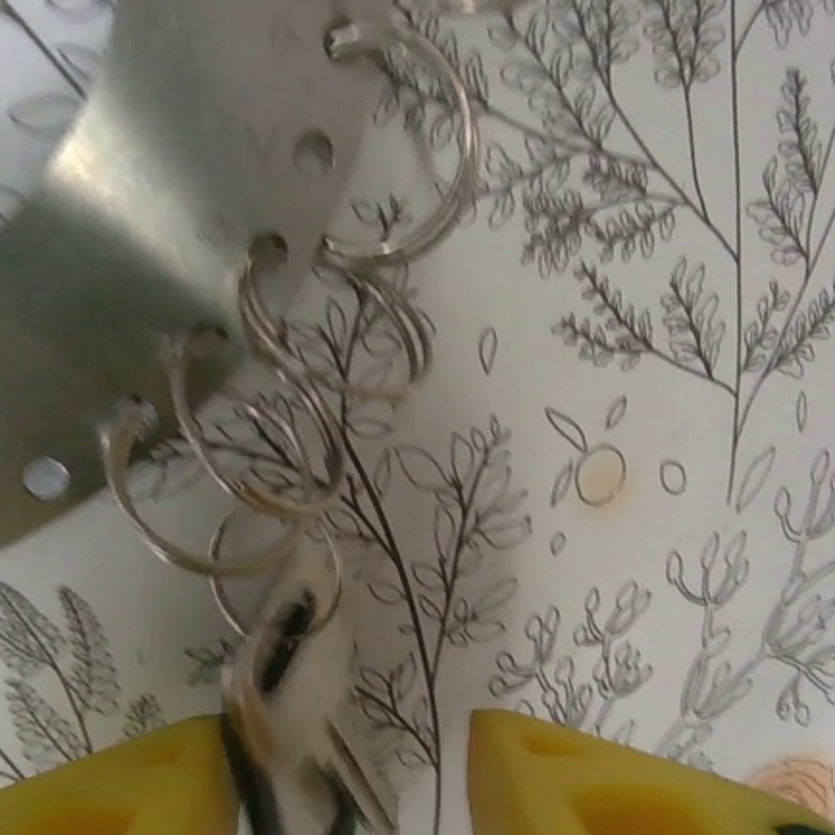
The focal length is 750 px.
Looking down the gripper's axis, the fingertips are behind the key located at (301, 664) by 5mm.
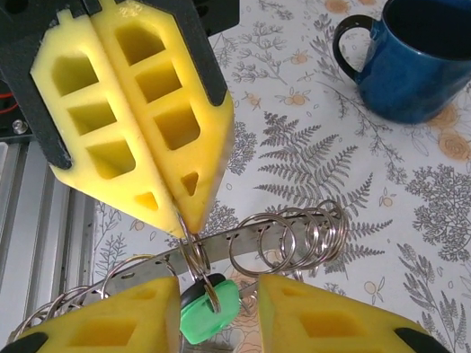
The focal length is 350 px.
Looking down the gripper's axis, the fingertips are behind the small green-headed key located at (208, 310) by 11mm.
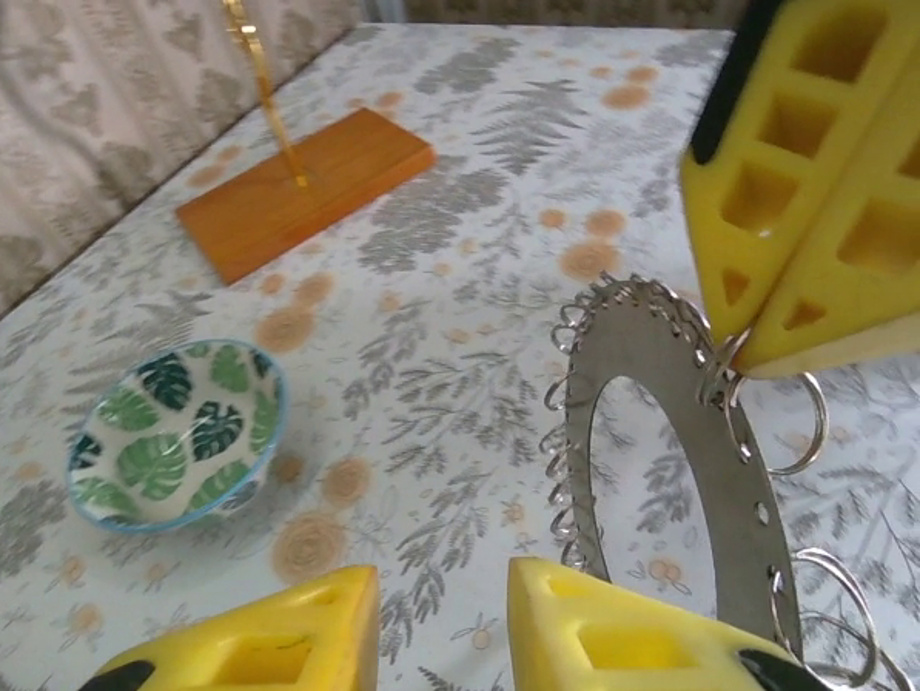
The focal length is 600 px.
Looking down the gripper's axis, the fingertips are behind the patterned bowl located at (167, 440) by 241mm.
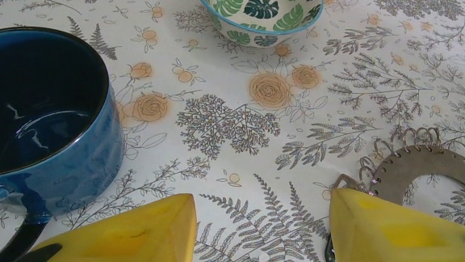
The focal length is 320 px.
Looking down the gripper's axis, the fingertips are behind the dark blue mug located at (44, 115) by 122mm.
